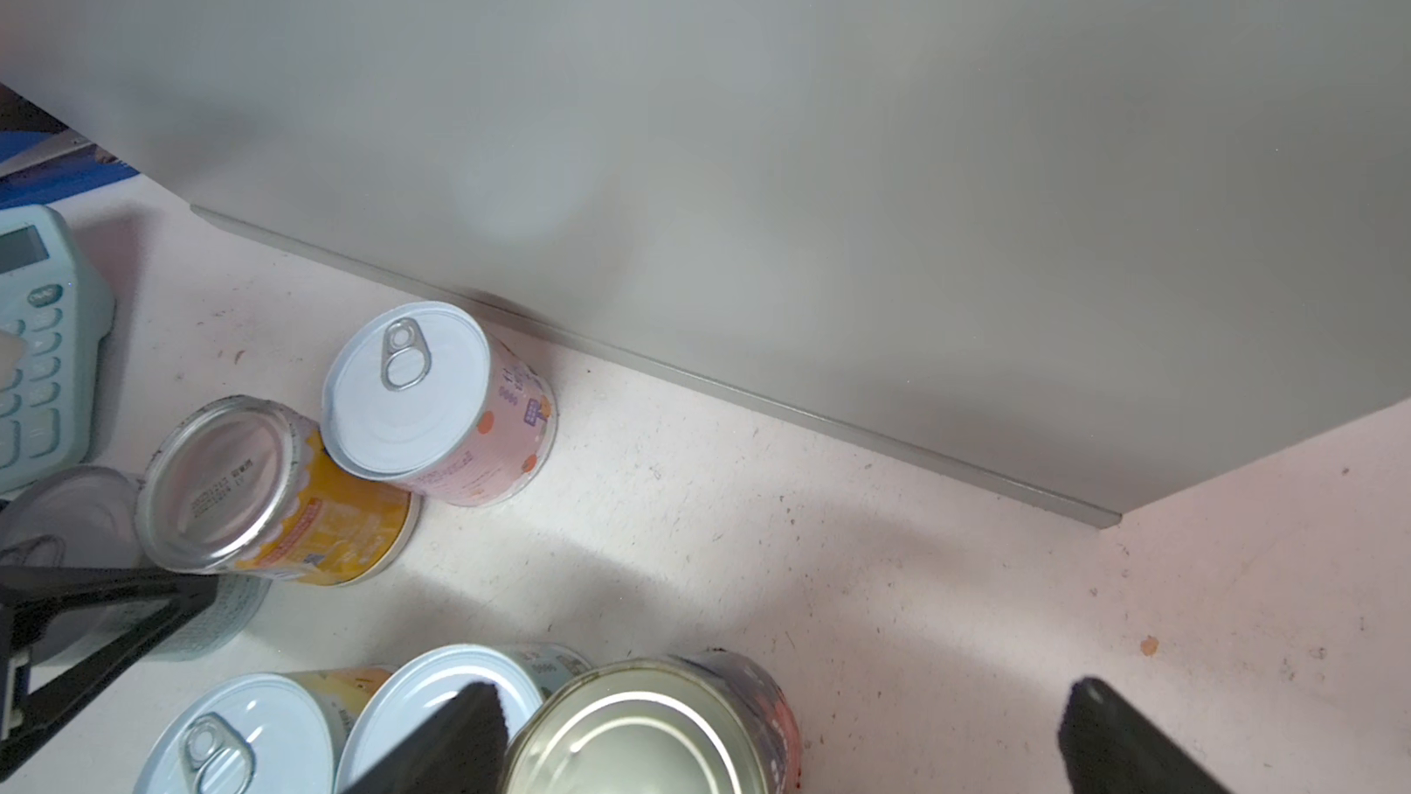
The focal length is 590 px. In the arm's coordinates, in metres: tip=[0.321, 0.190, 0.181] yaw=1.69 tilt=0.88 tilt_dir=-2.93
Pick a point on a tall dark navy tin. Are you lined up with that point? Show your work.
Tall dark navy tin: pixel (639, 773)
Going straight down, the gripper lands at: (819, 673)
Gap right in the picture ≈ -0.042 m
Gap up in the picture ≈ -0.018 m
Picture right, in the arm's axes = (cos(yaw), sin(yaw)) = (cos(1.69), sin(1.69)) = (-0.119, 0.993)
Picture up, in the arm's axes = (-sin(yaw), cos(yaw)) = (-0.993, -0.119)
Move = gap right * picture right + gap up * picture up = -0.042 * (-0.119, 0.993) + (-0.018) * (-0.993, -0.119) = (0.023, -0.040) m
New position = tip + move = (0.321, 0.190) + (0.023, -0.040) = (0.344, 0.150) m
Distance to move = sqrt(0.023^2 + (-0.040)^2) = 0.046 m
Lined up (within 0.02 m)? 0.046 >= 0.02, so no
